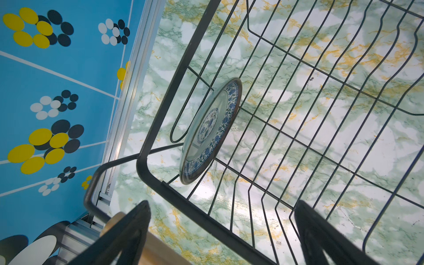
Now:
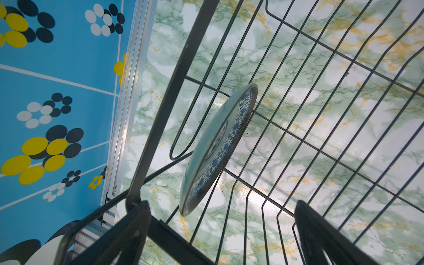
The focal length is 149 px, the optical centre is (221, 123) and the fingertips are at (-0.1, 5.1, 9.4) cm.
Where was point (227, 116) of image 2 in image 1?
[218, 103]
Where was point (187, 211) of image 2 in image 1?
[185, 182]
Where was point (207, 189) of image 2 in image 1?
[199, 173]
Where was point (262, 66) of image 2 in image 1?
[246, 72]
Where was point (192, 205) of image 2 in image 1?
[188, 180]
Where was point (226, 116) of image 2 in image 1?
[217, 102]
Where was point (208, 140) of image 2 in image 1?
[201, 119]
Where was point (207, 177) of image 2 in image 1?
[201, 162]
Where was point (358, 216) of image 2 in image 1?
[330, 197]
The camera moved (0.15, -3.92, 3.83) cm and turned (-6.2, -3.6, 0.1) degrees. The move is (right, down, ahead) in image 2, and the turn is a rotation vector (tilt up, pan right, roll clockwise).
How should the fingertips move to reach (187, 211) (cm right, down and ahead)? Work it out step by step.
In image 1: (185, 182)
Lens distortion: small
Corrected for the turn = (185, 182) rotated by (6.2, 3.6, -0.1) degrees = (196, 163)
Parallax in y = 163 - 211 = -48 px
Pixels from centre = 163 - 123 = 40 px
Depth = (focal length * move down - pixels from centre * move ahead) / parallax = (149 * (-3.92) - 40 * 3.83) / (-48) = (-584.08 - 153.2) / (-48) = -737.28 / (-48) = 15.4 cm
Right of the camera ≈ -3.5 cm
Down from the camera ≈ 8.6 cm
From the fingertips = (right, down, depth) - fingertips = (-3.5, 8.6, 15.4) - (-0.1, 5.1, 9.4) = (-3.4, 3.5, 6.0) cm
Would closing now pinch that exact spot? no
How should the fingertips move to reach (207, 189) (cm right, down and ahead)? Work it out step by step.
In image 1: (199, 173)
Lens distortion: small
Corrected for the turn = (199, 173) rotated by (6.2, 3.6, -0.1) degrees = (209, 155)
Parallax in y = 155 - 189 = -34 px
Pixels from centre = 155 - 123 = 32 px
Depth = (focal length * move down - pixels from centre * move ahead) / parallax = (149 * (-3.92) - 32 * 3.83) / (-34) = (-584.08 - 122.56) / (-34) = -706.64 / (-34) = 20.8 cm
Right of the camera ≈ -2.0 cm
Down from the camera ≈ 8.7 cm
From the fingertips = (right, down, depth) - fingertips = (-2.0, 8.7, 20.8) - (-0.1, 5.1, 9.4) = (-1.9, 3.6, 11.4) cm
Would closing now pinch that exact spot? no
